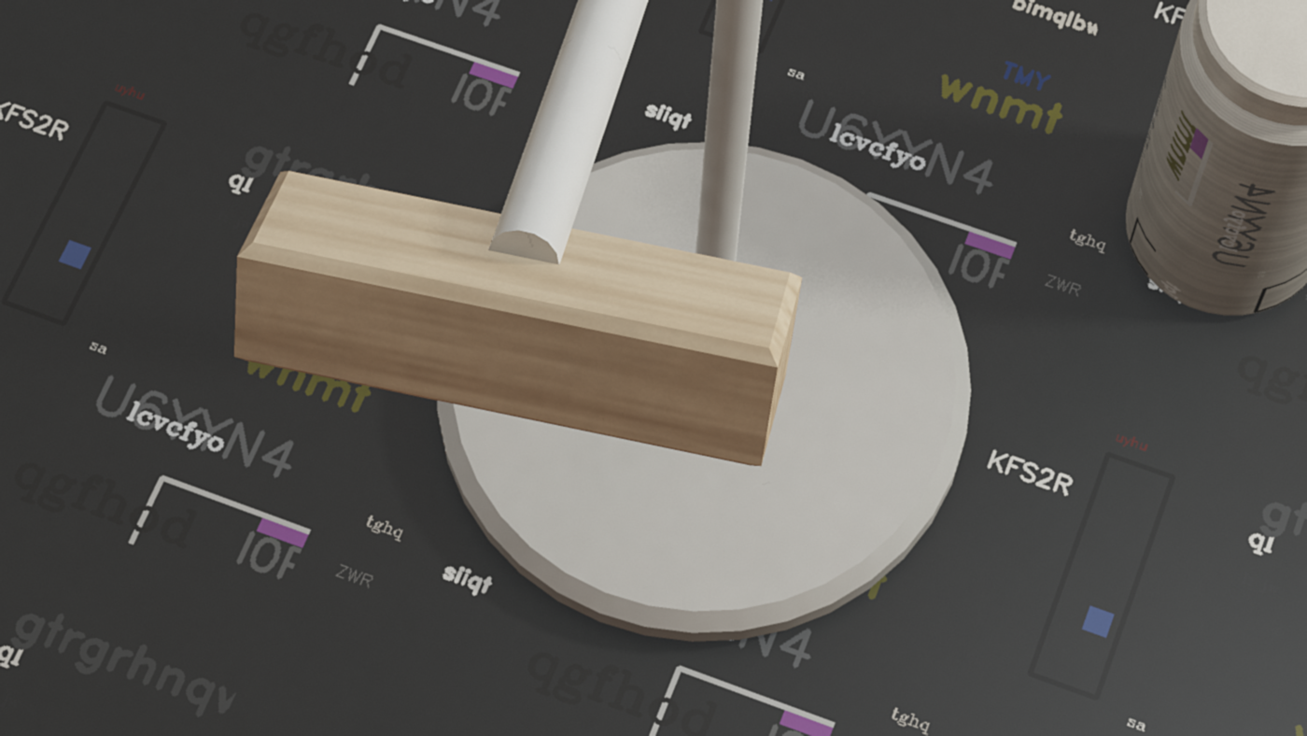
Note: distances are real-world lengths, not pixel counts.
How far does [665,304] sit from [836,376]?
0.468 metres

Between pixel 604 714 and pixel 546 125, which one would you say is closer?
pixel 546 125

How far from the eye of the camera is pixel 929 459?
0.981 metres

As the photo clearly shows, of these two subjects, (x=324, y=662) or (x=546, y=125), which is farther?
(x=324, y=662)

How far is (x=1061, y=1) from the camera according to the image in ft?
3.497

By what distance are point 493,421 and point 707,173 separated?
0.125 metres

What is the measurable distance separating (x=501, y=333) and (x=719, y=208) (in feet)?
1.283

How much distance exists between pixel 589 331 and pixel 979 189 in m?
0.529

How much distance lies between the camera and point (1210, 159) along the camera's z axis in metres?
0.934

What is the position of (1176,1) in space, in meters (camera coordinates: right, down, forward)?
(0.172, -0.120, 1.066)

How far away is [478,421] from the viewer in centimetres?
98.6

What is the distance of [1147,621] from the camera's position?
0.980 meters

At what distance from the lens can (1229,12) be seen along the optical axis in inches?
35.56

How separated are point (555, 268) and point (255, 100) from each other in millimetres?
536

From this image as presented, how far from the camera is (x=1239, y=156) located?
923mm

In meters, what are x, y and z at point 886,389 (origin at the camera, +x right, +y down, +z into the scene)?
(0.071, 0.006, 0.991)

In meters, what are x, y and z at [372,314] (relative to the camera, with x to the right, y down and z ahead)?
(-0.046, -0.009, 0.531)

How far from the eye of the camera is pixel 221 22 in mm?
1062

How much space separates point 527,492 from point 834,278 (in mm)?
118

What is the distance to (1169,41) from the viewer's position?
41.72 inches
